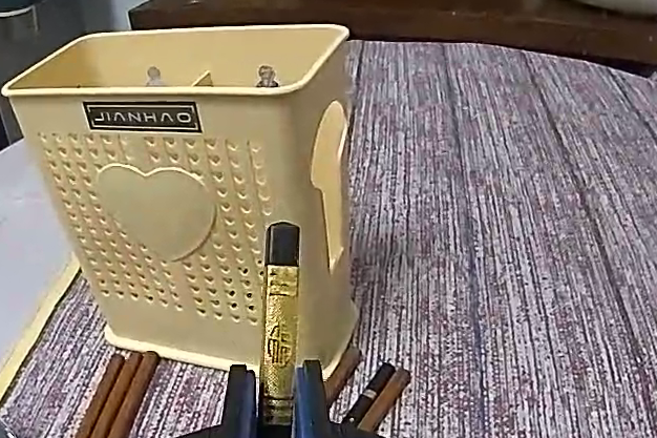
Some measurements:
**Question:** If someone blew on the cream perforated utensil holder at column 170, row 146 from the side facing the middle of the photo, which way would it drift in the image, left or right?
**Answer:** Left.

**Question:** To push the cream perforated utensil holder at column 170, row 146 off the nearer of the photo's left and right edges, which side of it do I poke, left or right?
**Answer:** Right.

